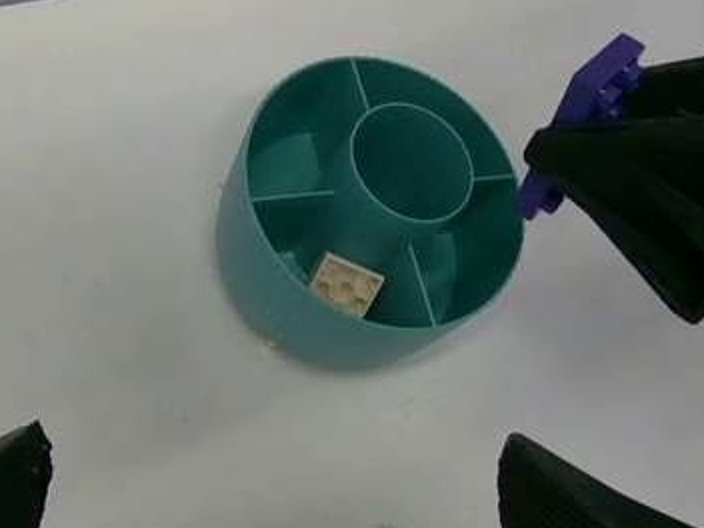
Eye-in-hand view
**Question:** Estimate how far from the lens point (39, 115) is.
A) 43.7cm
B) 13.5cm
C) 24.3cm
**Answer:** A)

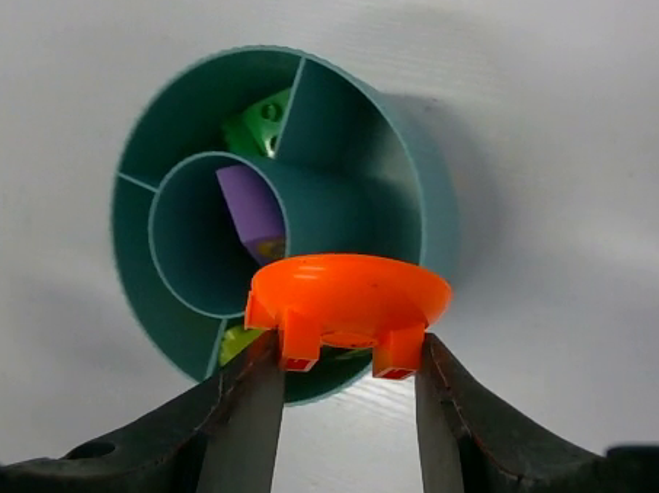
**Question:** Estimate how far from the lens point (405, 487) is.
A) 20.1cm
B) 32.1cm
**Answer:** B)

